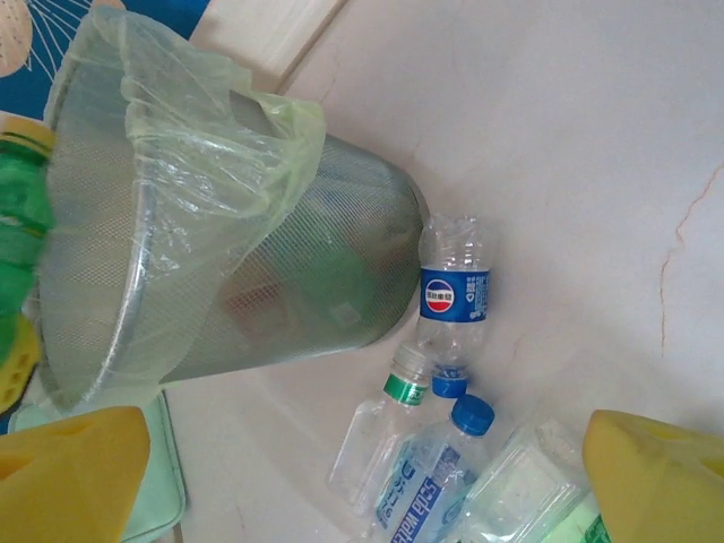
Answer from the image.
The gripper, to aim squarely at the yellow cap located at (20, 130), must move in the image up.
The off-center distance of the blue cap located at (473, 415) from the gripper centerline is 3.4 inches right.
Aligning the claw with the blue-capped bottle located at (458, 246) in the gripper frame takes 3.0 inches right and 2.7 inches down.
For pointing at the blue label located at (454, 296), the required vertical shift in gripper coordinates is down.
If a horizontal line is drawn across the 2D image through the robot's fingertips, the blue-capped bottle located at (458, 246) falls above it.
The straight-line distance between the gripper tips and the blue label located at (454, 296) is 10.6 inches.
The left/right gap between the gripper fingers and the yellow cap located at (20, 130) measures 8.7 inches left.
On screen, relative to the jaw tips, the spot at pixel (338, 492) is lower.
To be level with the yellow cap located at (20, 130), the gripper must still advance 8.7 inches.
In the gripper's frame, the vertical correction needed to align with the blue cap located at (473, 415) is 7.4 inches down.
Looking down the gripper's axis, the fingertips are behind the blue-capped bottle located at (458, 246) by 10.2 inches.
